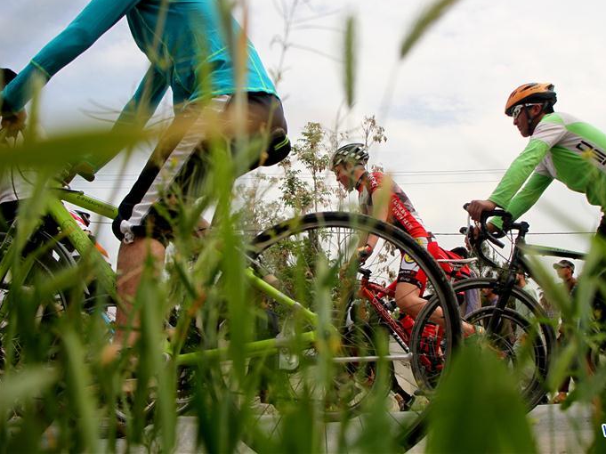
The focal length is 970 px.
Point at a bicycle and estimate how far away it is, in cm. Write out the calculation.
Pixel: (510, 309)
Endpoints: (494, 211), (528, 409)
Size in pixels = √((528 − 494)² + (409 − 211)²) = 201 px
Real size ≈ 103.1 cm
Depth = focal length × real size ÷ size in pixels = 970 × 103.1 ÷ 201 = 497.5 cm
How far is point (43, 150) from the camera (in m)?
1.21
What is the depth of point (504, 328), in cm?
515.1
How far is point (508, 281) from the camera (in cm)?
508.8
